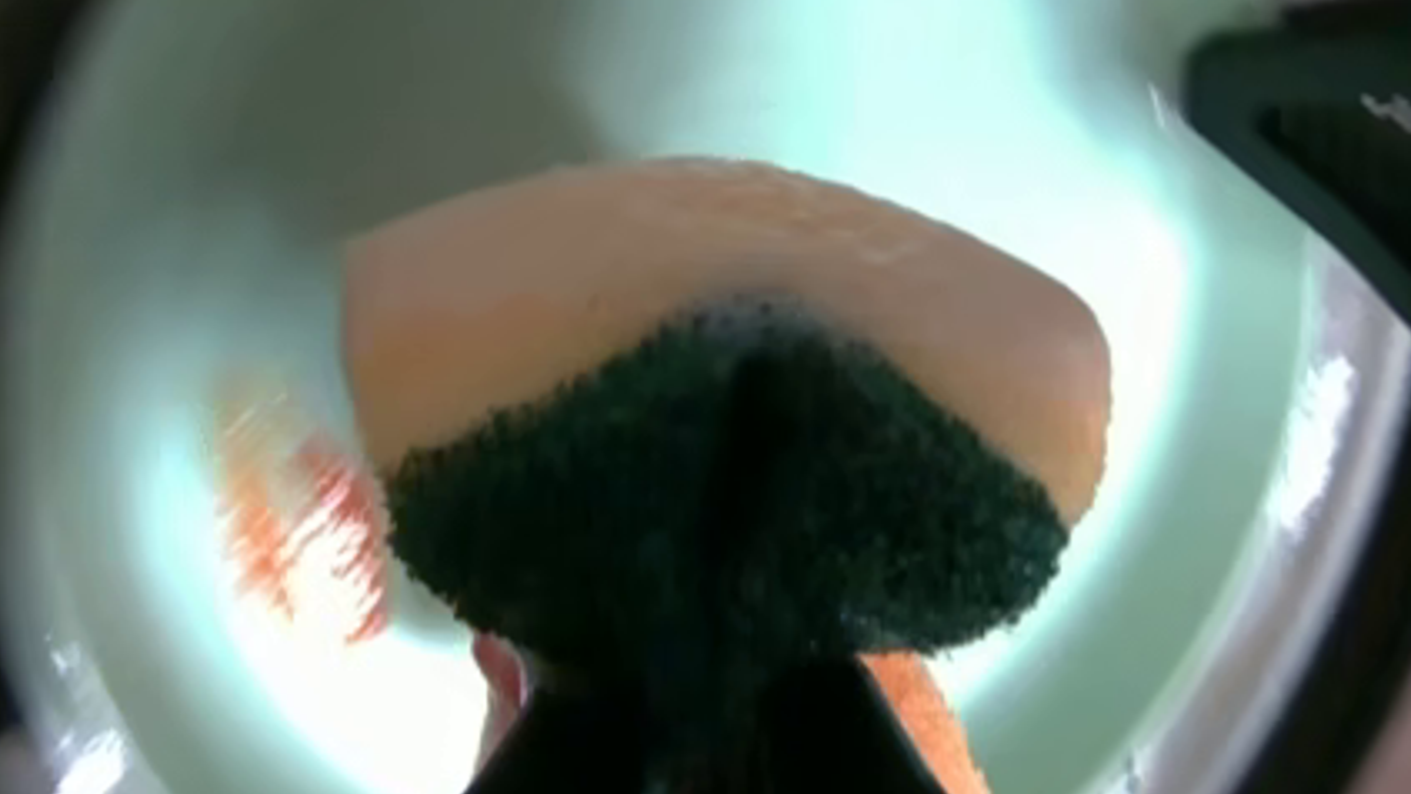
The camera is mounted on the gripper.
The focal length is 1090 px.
**Question:** How much jaw opening does the dark green sponge near (728, 518) require? Give it in inches. Number only.
**Answer:** 1.3

